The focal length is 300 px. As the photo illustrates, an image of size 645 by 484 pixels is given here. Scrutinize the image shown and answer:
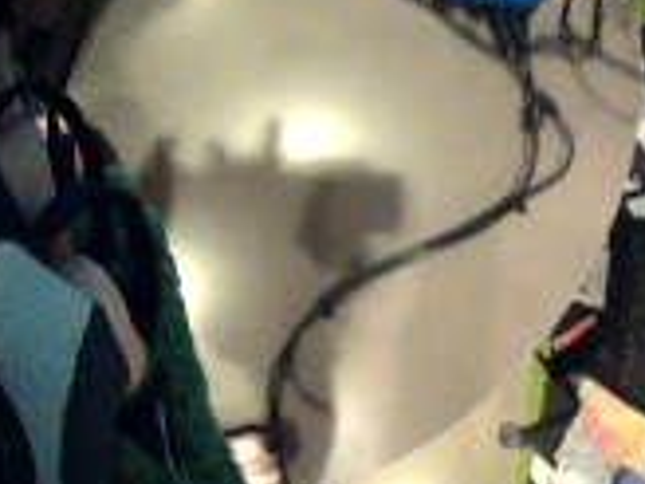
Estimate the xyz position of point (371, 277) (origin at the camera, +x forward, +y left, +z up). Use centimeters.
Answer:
(20.2, -3.3, -2.4)

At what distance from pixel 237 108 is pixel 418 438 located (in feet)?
1.041

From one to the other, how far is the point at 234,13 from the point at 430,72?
14.3cm

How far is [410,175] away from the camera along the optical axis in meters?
0.194

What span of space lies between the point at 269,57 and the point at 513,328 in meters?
0.289

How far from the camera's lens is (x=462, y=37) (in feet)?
0.570

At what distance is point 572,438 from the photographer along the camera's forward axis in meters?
0.789

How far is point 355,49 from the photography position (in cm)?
17.7

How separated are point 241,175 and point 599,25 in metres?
0.350

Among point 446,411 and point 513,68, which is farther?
point 446,411

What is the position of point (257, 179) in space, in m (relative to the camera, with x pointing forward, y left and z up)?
(0.194, 0.043, 0.040)

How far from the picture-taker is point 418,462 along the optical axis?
1219 mm

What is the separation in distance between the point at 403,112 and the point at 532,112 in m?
0.102

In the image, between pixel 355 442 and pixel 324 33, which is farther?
pixel 355 442

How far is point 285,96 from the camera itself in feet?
0.604

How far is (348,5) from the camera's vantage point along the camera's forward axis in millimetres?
171

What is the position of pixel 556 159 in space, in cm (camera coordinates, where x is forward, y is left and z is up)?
(18.9, -18.8, 7.2)

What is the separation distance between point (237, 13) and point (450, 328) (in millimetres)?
281

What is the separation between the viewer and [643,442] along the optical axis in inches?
17.13

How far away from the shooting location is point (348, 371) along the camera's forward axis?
226mm
